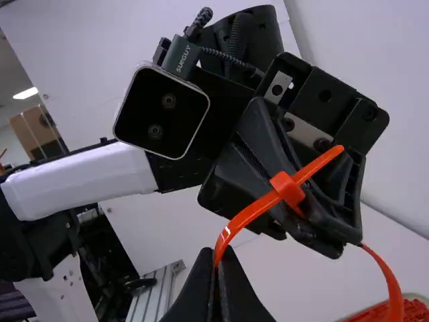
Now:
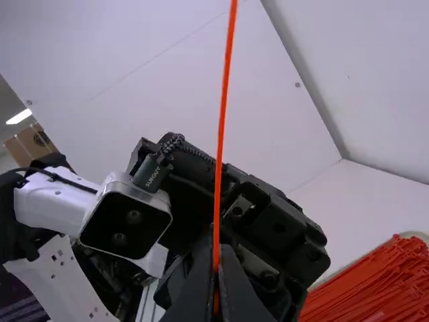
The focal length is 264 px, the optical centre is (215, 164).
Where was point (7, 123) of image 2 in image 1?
[13, 97]
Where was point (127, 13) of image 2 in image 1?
[157, 22]
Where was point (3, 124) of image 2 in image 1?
[10, 98]
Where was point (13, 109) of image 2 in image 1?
[22, 85]
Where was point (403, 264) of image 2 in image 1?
out of view
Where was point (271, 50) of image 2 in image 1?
hidden
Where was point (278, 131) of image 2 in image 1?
hidden
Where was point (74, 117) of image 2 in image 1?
[89, 117]
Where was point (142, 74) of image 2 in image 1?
hidden
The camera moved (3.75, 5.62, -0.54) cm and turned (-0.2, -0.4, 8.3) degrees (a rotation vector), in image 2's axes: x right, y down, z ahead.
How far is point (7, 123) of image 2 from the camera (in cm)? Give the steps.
Same point in image 1: (13, 97)
Lens distortion: small
With the camera's turn undone = (13, 97) rotated by (0.2, 0.4, -8.3) degrees = (8, 126)
Disparity in y = 126 − 123 = 3 px, too small to triangulate
Estimated depth ≈ 343.9 cm
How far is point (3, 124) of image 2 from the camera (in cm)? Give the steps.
Same point in image 1: (10, 98)
Lens distortion: small
With the camera's turn undone = (10, 98) rotated by (0.2, 0.4, -8.3) degrees = (5, 127)
Disparity in y = 127 − 124 = 3 px, too small to triangulate
Estimated depth ≈ 344.2 cm
